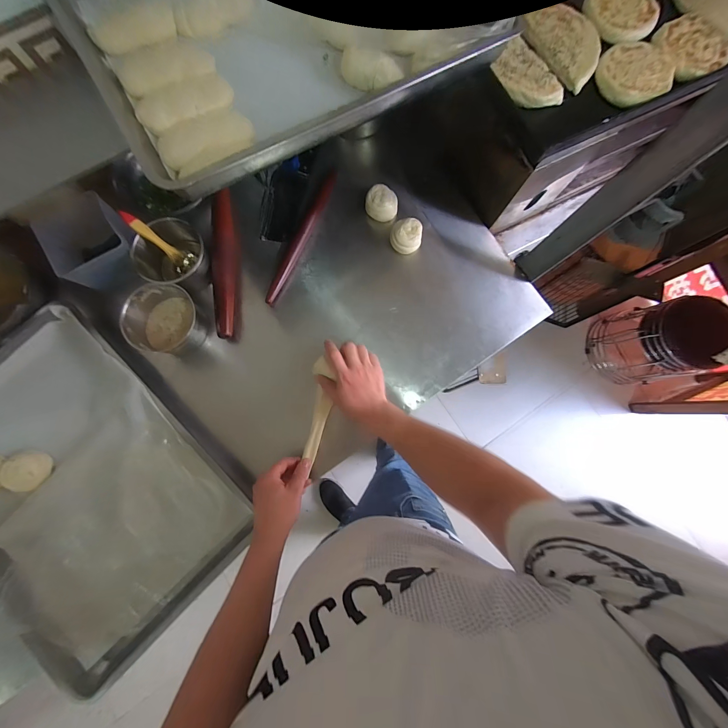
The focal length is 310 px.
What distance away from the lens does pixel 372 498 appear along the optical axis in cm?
73.7

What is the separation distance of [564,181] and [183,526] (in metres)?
1.043

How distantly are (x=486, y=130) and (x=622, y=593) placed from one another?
71.3 centimetres

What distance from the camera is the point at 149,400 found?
578mm

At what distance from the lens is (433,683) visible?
0.190 metres

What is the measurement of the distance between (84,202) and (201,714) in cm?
83.8

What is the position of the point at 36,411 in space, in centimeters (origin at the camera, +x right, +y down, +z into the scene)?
(-68.8, 9.9, 66.0)

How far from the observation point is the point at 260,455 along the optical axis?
0.764 metres

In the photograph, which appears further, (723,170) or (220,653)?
(723,170)

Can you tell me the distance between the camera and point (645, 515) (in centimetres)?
176.9

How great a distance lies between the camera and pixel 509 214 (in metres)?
0.687

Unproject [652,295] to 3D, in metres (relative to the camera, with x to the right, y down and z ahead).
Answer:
(1.067, -0.254, 1.160)

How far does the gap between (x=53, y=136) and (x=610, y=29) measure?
3.312 ft

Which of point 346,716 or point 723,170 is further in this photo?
point 723,170

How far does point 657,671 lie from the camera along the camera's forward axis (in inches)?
5.75

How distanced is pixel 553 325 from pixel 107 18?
1886mm

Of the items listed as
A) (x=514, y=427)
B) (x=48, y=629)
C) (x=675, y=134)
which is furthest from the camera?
(x=514, y=427)

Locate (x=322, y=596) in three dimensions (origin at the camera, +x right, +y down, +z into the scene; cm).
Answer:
(-4.1, 22.8, 30.8)

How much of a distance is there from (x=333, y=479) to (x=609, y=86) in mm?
1486

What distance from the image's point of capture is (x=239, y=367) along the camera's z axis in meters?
0.724

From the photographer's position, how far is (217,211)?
2.096 ft

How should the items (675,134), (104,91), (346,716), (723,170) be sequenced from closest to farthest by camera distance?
(346,716) < (675,134) < (104,91) < (723,170)

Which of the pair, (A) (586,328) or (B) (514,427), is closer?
(A) (586,328)
